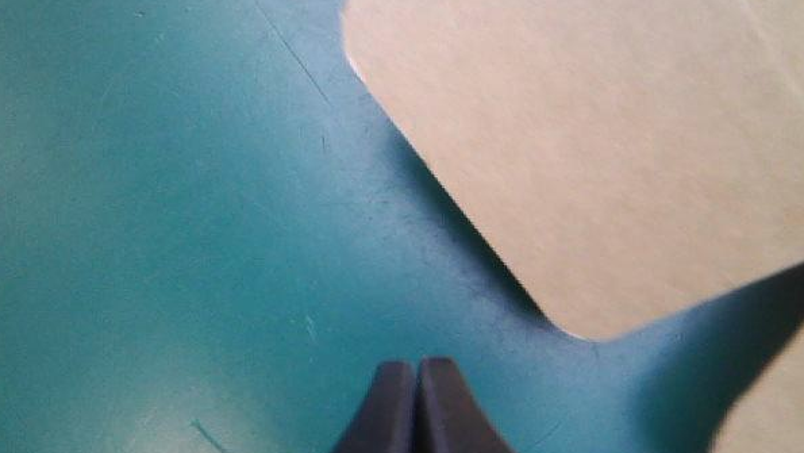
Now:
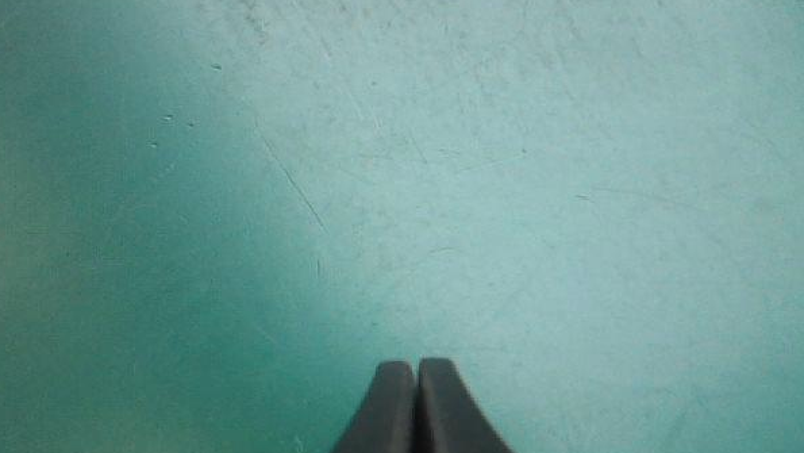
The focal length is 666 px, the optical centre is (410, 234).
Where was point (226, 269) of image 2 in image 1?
[225, 147]
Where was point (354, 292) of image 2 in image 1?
[362, 169]
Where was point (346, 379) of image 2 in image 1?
[356, 259]
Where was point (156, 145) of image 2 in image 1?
[142, 14]
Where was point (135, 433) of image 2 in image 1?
[142, 315]
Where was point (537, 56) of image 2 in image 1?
out of view
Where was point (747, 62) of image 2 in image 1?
out of view
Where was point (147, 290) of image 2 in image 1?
[144, 170]
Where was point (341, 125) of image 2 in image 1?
out of view
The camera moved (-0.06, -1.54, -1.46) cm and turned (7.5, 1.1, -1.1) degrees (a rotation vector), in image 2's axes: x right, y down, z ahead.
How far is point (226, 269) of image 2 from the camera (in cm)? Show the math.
Same point in image 1: (225, 147)
Lens distortion: small
With the camera's turn undone = (225, 147) rotated by (-7.5, -1.1, 1.1) degrees = (214, 231)
Parallax in y = 231 − 269 = -38 px
Pixels from centre = 231 − 234 = -3 px
Depth = (focal length × move down − pixels from centre × move ahead) ÷ parallax = (666 × (-1.54) − (-3) × (-1.46)) ÷ (-38) = (-1025.64 − 4.38) ÷ (-38) = -1030.02 ÷ (-38) = 27.1 cm
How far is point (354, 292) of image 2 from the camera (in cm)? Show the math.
Same point in image 1: (362, 169)
Lens distortion: small
With the camera's turn undone = (362, 169) rotated by (-7.5, -1.1, 1.1) degrees = (350, 255)
Parallax in y = 255 − 292 = -37 px
Pixels from centre = 255 − 234 = 21 px
Depth = (focal length × move down − pixels from centre × move ahead) ÷ parallax = (666 × (-1.54) − 21 × (-1.46)) ÷ (-37) = (-1025.64 − (-30.66)) ÷ (-37) = -994.98 ÷ (-37) = 26.9 cm
